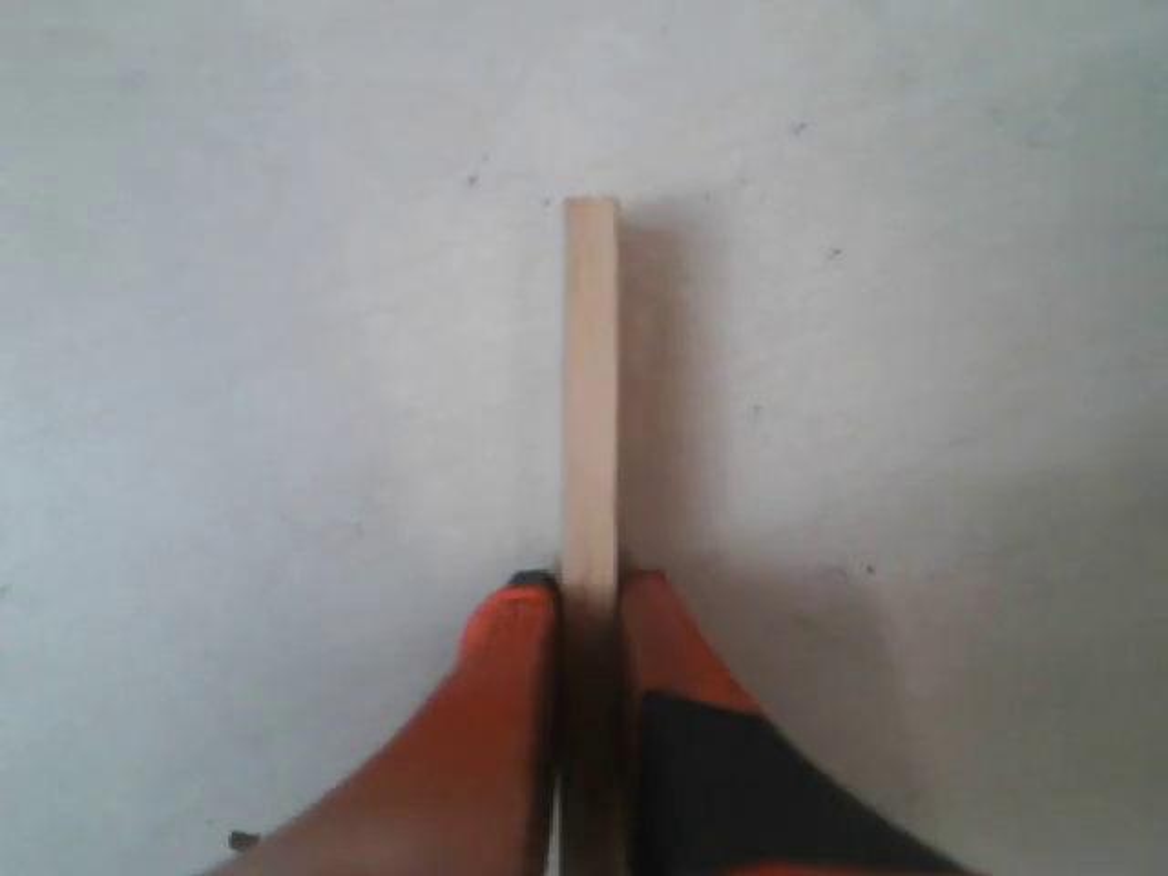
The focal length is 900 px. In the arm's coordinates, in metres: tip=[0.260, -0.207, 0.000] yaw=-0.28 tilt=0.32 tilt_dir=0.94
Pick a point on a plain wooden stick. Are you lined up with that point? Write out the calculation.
Plain wooden stick: at (590, 838)
Where the gripper would land: (586, 620)
Error right in the image: about -0.003 m
Error up in the image: about -0.014 m
Image right, in the arm's axes = (cos(yaw), sin(yaw)) = (cos(-0.28), sin(-0.28)) = (0.961, -0.276)
Image up, in the arm's axes = (-sin(yaw), cos(yaw)) = (0.276, 0.961)
Move = error right * image right + error up * image up = -0.003 * (0.961, -0.276) + (-0.014) * (0.276, 0.961) = (-0.007, -0.013) m
Goal = tip + move = (0.260, -0.207) + (-0.007, -0.013) = (0.253, -0.220) m
Length of the move = sqrt((-0.007)^2 + (-0.013)^2) = 0.015 m
Lined up (within 0.02 m)? 0.015 < 0.02, so yes
